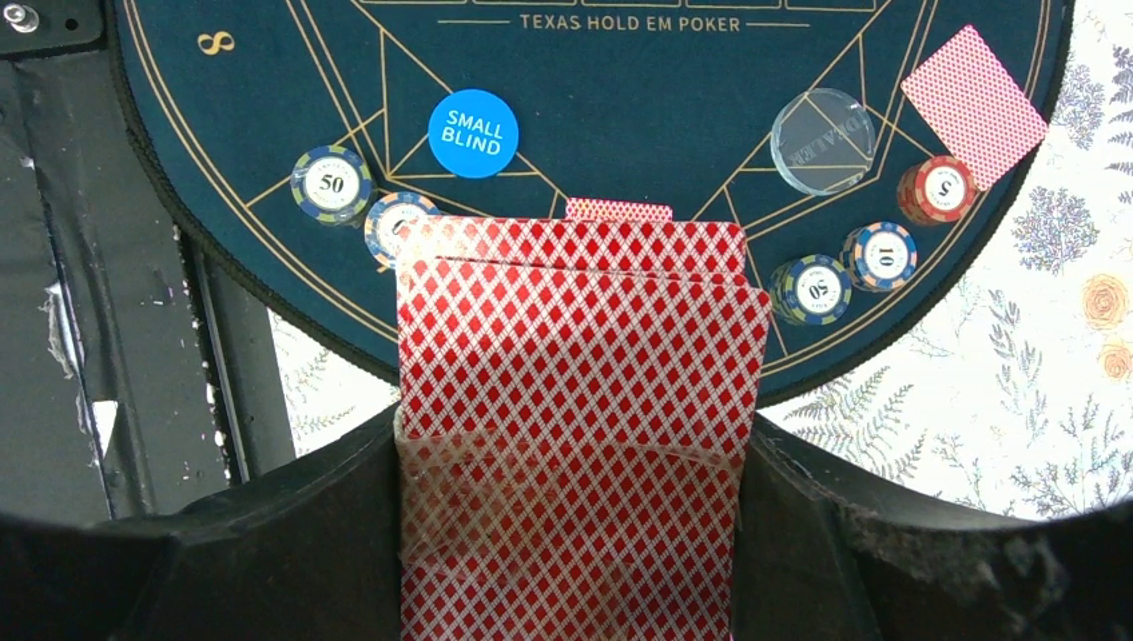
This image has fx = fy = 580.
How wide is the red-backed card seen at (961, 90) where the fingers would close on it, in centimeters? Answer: About 8.7 cm, judging by the image.
